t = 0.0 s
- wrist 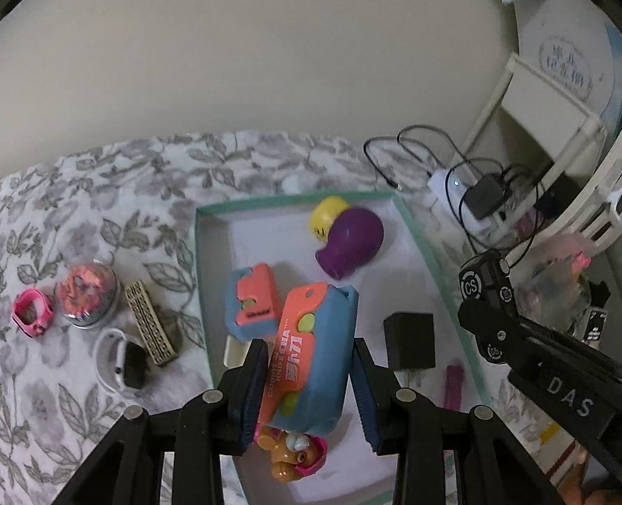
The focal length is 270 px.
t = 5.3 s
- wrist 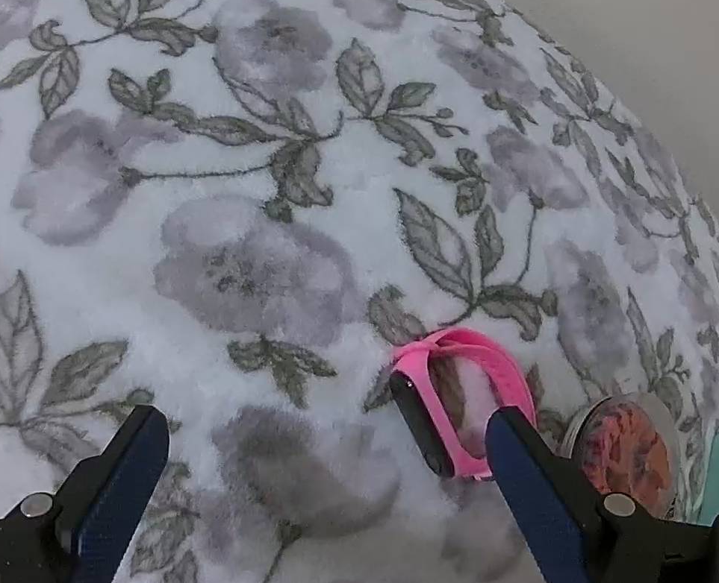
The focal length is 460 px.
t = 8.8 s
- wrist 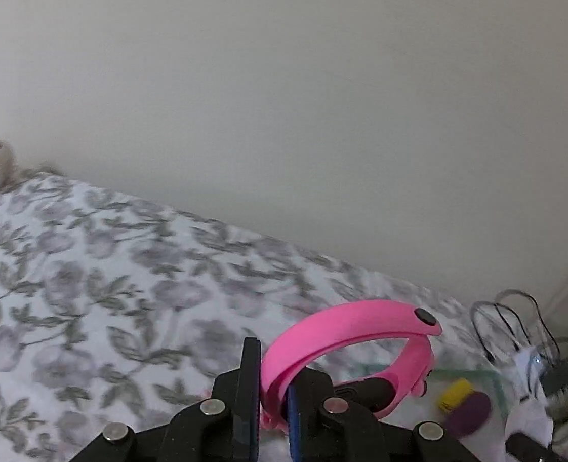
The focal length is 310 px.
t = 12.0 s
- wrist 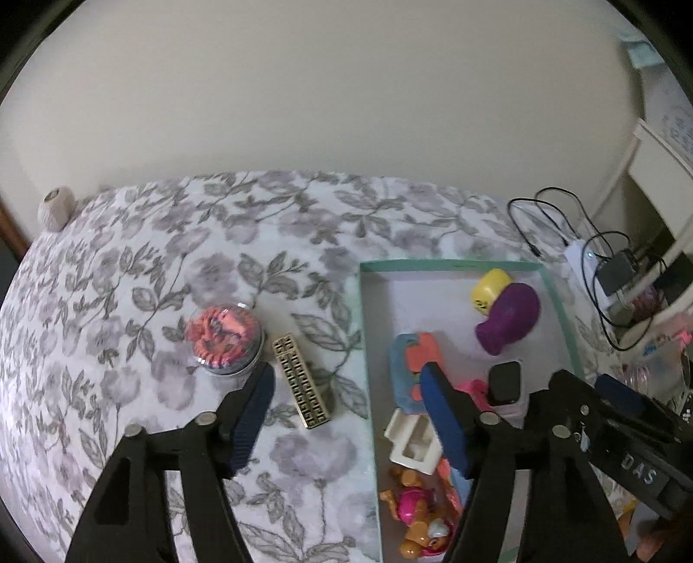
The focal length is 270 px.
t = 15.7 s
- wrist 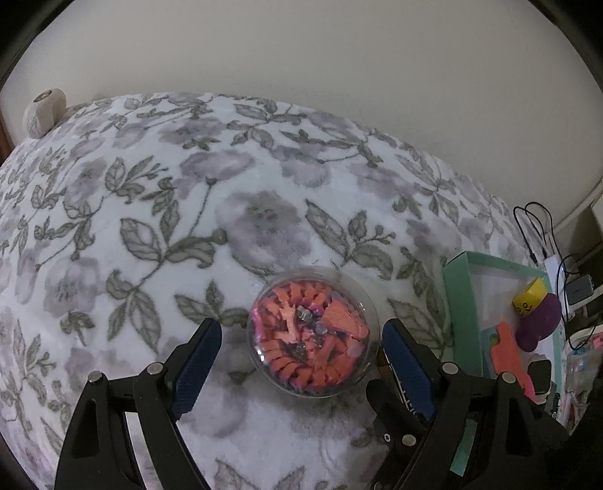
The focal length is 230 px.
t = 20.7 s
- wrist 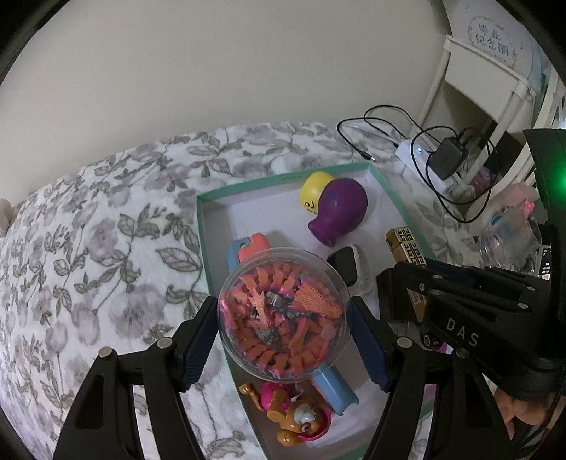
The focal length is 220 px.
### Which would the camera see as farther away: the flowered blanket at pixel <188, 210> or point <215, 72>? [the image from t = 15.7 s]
point <215, 72>

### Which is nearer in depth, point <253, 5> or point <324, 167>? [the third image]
point <253, 5>

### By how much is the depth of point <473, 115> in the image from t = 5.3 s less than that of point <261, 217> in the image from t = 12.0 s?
3in

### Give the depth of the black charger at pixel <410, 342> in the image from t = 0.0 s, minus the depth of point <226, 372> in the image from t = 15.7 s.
4in

